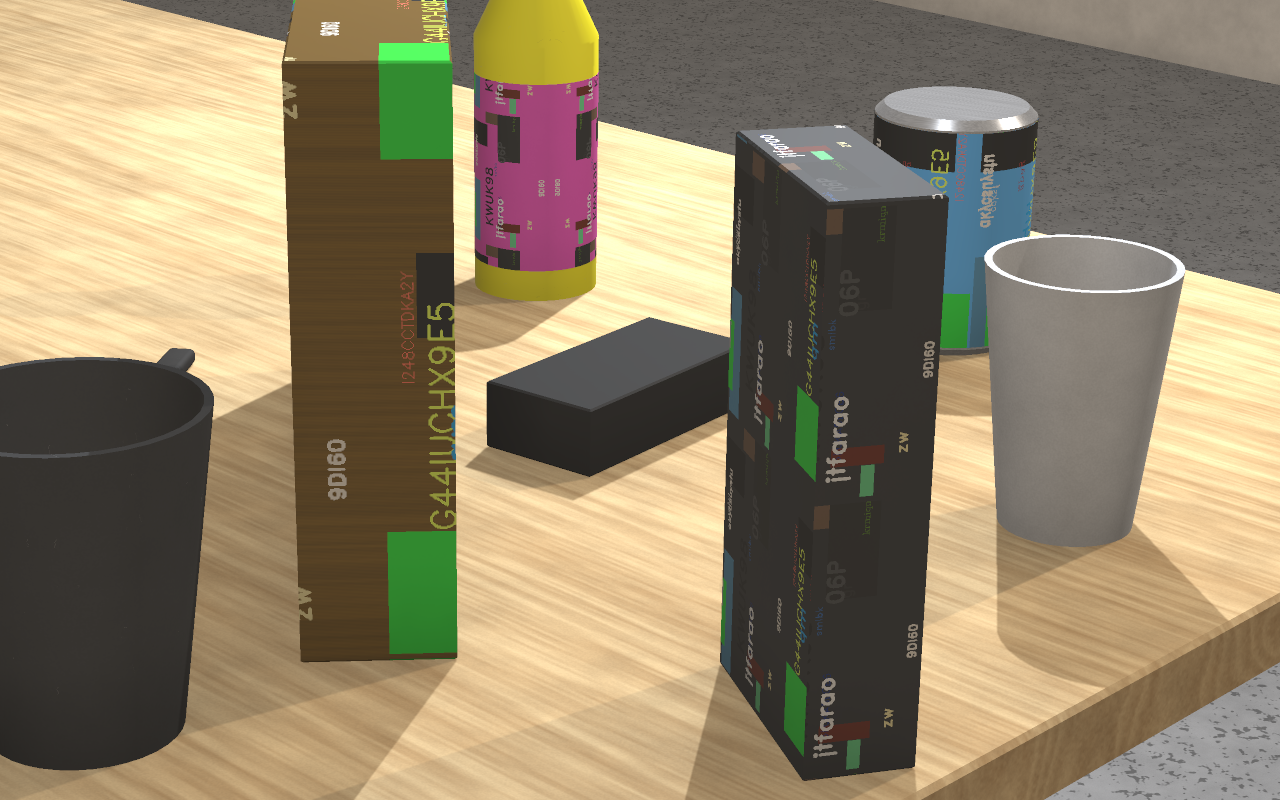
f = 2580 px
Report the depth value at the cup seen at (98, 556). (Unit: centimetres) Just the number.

76.5

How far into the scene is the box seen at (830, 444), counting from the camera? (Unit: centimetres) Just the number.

75.9

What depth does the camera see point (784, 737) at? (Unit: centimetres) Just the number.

81.1

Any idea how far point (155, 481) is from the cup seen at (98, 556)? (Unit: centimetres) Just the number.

2.8

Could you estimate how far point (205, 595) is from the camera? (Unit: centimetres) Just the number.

91.9

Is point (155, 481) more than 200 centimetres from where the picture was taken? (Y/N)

N

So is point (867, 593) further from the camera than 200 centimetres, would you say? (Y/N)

N

